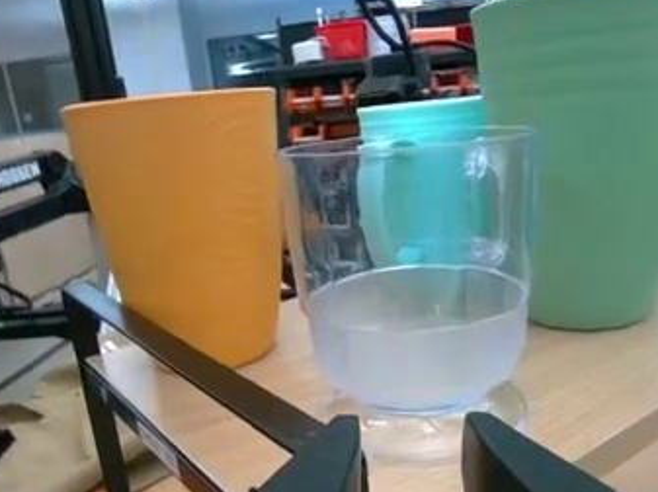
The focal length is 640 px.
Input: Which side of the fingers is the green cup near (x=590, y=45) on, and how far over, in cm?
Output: right: 6.9 cm
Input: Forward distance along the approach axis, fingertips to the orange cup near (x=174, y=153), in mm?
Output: 123 mm
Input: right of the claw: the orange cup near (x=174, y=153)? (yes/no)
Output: no
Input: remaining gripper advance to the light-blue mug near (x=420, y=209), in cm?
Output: 7.4 cm
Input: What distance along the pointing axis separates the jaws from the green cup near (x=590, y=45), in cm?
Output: 13.2 cm
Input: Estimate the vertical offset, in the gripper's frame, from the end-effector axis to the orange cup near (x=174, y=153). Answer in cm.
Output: up: 3.7 cm
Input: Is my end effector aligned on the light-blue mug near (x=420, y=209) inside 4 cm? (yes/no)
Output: yes
